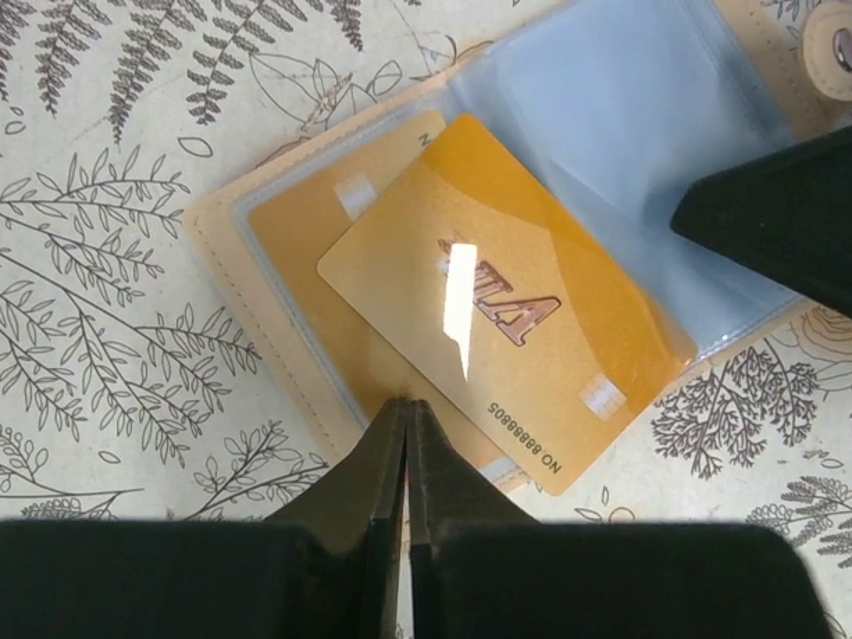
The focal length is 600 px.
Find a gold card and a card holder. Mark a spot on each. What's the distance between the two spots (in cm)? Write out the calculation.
Gold card: at (473, 271), depth ≈ 15.1 cm
Card holder: at (633, 96), depth ≈ 15.7 cm
Gap in the image plane ≈ 6.4 cm
Depth gap = 15.7 − 15.1 = 0.6 cm
Distance = √(gap in the image plane² + depth gap²) = √(6.4² + 0.6²) = 6.4 cm
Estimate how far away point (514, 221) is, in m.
0.150
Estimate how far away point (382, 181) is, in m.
0.150
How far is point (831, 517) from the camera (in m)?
0.164
